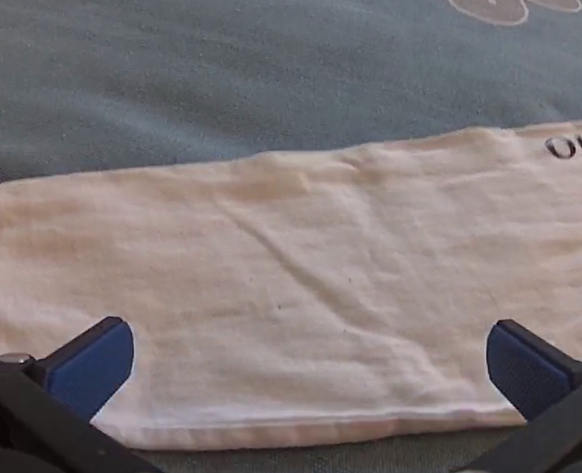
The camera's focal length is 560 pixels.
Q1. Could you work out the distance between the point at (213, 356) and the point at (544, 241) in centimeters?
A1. Roughly 13.2 cm in a straight line.

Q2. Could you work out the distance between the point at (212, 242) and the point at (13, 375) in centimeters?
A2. Roughly 11.9 cm in a straight line.

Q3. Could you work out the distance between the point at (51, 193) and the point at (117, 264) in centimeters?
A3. Roughly 4.8 cm in a straight line.

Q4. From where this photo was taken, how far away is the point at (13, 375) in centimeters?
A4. Around 8.7 cm.

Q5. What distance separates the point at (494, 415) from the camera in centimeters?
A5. It's roughly 16.1 cm from the lens.

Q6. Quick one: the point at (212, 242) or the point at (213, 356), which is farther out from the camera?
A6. The point at (212, 242) is the farther one.

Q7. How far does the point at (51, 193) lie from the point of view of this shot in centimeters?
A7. 21.2 cm.

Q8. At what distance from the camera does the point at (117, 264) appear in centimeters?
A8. The depth is 19.4 cm.

